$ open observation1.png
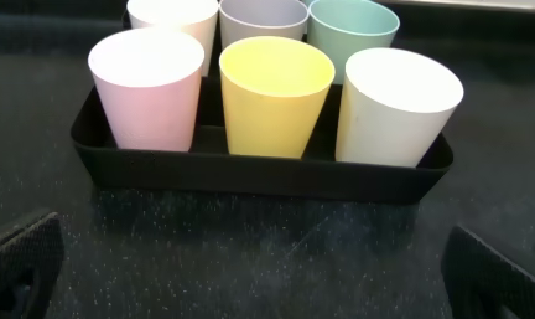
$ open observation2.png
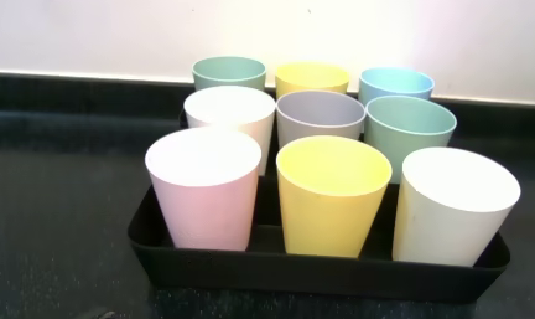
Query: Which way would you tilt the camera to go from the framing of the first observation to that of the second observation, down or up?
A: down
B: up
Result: B
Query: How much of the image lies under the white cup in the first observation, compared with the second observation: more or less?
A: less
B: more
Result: B
